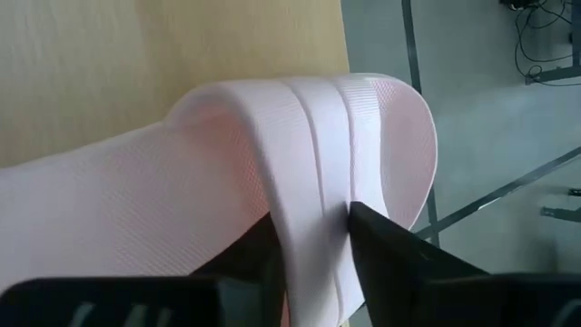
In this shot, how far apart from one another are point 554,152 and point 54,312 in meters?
3.668

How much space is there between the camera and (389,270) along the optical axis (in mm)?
71

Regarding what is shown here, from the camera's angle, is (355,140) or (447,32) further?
(447,32)

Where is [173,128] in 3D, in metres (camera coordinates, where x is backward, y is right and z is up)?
(-0.119, -0.049, 0.015)

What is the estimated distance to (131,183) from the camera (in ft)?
0.372

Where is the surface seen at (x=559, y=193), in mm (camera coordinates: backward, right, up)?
(-2824, 2561, -281)

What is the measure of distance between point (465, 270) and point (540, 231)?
3.495m

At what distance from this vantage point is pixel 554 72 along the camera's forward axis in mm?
2521

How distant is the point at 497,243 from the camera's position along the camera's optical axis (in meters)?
2.359

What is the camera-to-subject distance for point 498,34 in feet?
7.336

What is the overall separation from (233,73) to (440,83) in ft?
6.917

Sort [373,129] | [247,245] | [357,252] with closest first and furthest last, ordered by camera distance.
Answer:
[247,245], [357,252], [373,129]

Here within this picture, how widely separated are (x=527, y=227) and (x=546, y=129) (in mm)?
910

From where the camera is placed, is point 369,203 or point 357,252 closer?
point 357,252

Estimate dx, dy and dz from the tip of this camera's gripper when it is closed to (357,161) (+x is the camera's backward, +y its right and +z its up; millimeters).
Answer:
(-3, 13, 20)

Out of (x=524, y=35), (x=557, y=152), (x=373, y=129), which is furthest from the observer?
(x=557, y=152)

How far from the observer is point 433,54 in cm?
188.8

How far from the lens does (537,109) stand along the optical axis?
256.5 centimetres

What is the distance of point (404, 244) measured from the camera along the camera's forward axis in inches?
2.83

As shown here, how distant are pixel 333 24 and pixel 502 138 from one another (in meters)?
2.710

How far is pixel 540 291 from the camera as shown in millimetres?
35

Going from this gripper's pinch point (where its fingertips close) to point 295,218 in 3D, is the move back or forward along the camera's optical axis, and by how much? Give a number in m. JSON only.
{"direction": "back", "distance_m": 0.020}

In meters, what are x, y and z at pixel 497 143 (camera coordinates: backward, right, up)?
(-2.286, 1.577, 0.172)

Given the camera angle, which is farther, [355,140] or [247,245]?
[355,140]

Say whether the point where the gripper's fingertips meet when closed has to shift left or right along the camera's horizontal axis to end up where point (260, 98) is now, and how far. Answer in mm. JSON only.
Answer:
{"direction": "left", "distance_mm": 22}

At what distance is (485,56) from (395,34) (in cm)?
92.8

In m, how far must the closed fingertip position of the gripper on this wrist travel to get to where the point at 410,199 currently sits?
0.075
